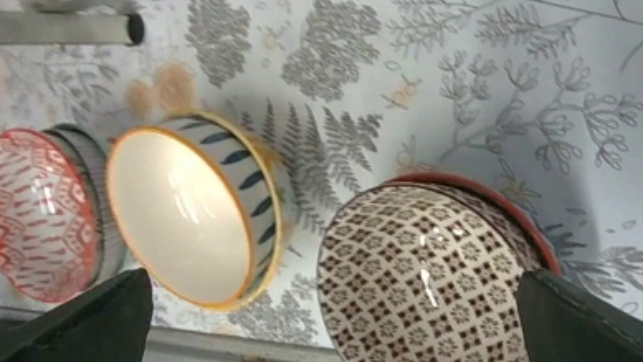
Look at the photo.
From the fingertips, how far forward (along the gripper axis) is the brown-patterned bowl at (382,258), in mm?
Close to 96 mm.

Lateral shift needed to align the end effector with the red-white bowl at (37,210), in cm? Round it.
22 cm to the left or so.

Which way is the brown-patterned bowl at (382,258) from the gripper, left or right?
From what I can see, right.

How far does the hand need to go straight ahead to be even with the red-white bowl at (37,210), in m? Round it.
Roughly 0.20 m.

